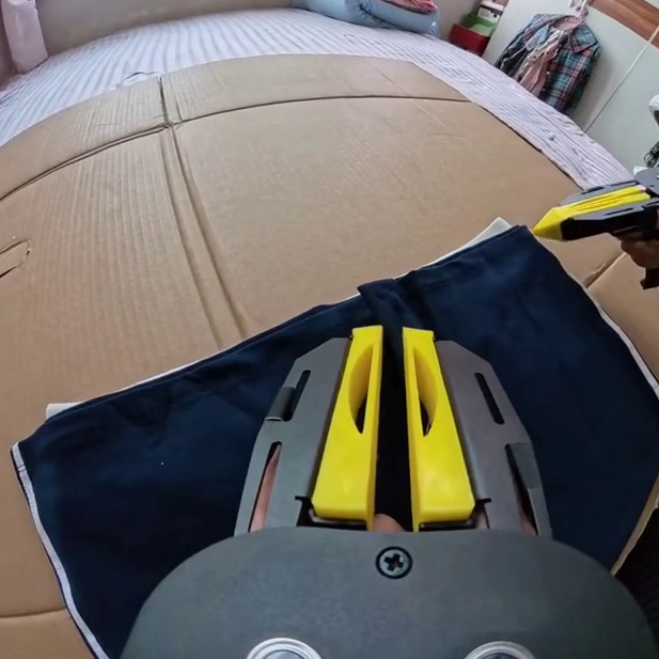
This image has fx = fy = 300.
<question>Tell me how far into the scene point (343,104) sits, measured from the camera.
[1] 34.6 cm [2] 72.4 cm</question>
<answer>[2]</answer>
<question>Estimate the distance from the camera to point (487,329).
[1] 37.6 cm [2] 179.4 cm [3] 82.1 cm [4] 391.9 cm</question>
<answer>[1]</answer>
<question>i need the depth for point (198,504)
[1] 11.8 cm [2] 25.1 cm</question>
<answer>[2]</answer>
<question>How much distance separates the camera from point (530,103)?
[1] 129.6 cm [2] 64.8 cm</question>
<answer>[1]</answer>
<question>Which is nearer to us in this shot, point (610,346) or point (449,202)?
[1] point (449,202) [2] point (610,346)</question>
<answer>[2]</answer>
<question>89 cm — is point (273,248) closer than that to the camera?
[1] Yes [2] No</question>
<answer>[1]</answer>
<question>I want to know how far point (487,329) is from point (273,248).
[1] 48.7 cm [2] 33.0 cm</question>
<answer>[2]</answer>
<question>What is the Euclidean distance between point (198,504) and point (449,202)?
[1] 64.6 cm [2] 40.7 cm</question>
<answer>[1]</answer>
